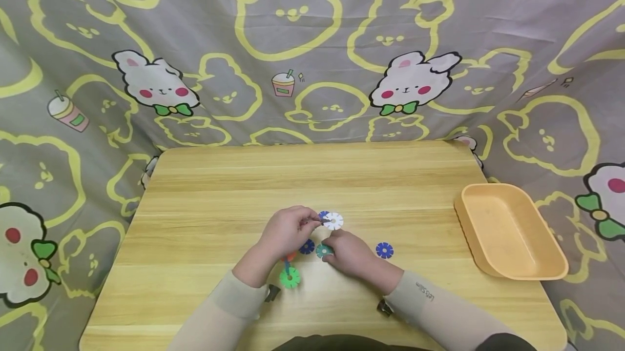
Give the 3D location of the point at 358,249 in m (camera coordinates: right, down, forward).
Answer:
(0.096, 0.170, 0.477)

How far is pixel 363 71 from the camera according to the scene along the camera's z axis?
537 millimetres

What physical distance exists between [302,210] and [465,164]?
567 millimetres

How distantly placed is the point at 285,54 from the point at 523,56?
495 millimetres

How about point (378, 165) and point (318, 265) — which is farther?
point (378, 165)

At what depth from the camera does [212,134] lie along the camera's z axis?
70.1 centimetres

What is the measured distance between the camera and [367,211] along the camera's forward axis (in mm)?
613

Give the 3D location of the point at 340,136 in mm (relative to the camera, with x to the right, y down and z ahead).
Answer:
(90, -142, 728)

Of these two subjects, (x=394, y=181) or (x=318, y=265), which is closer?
(x=318, y=265)

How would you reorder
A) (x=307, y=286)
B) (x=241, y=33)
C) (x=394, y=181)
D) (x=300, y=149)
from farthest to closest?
(x=300, y=149) > (x=394, y=181) > (x=307, y=286) > (x=241, y=33)

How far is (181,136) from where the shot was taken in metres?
0.705

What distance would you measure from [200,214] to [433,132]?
2.423ft

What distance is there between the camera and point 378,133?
2.365 ft

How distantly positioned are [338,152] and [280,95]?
0.885ft

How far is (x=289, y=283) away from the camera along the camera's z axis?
44.6 cm

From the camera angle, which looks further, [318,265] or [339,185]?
[339,185]

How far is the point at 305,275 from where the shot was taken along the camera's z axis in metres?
0.534

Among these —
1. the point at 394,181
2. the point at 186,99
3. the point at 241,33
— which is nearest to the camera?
the point at 241,33

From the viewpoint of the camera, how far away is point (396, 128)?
704mm

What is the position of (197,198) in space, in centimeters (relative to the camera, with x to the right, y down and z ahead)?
(-32.7, 6.9, 64.6)

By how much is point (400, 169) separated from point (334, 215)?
0.331m

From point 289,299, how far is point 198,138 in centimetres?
57.6

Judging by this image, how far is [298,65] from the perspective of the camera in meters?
0.508
